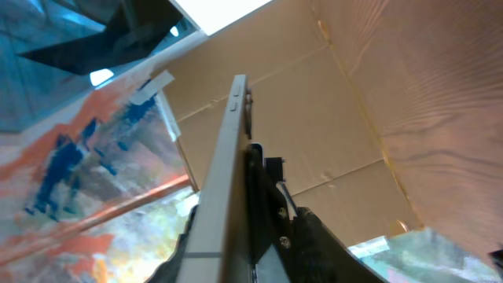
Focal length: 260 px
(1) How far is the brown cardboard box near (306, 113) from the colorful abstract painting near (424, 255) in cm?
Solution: 54
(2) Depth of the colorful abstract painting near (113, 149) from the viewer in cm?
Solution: 96
